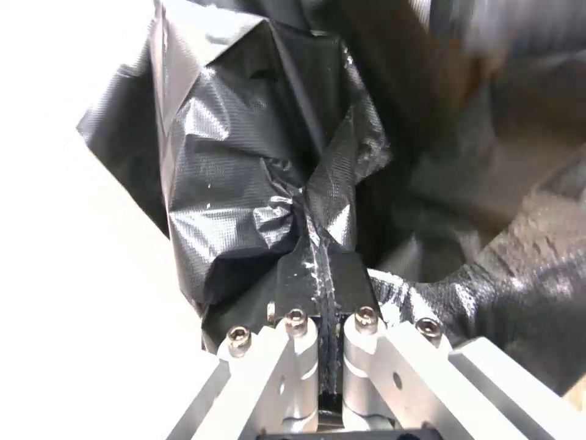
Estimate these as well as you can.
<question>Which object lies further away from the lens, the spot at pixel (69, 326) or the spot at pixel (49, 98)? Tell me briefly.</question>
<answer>Looks like the spot at pixel (69, 326).</answer>
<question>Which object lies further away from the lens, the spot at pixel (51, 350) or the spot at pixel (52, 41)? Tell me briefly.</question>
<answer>Looks like the spot at pixel (51, 350).</answer>
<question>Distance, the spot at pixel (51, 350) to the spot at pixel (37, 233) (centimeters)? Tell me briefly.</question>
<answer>Around 6.6 cm.</answer>
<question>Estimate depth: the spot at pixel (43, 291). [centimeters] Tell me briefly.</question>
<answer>Around 20.5 cm.</answer>
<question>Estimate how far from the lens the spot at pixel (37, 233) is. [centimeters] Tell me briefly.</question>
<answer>About 19.8 cm.</answer>
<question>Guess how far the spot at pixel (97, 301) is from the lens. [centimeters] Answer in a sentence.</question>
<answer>That's 22.3 cm.</answer>
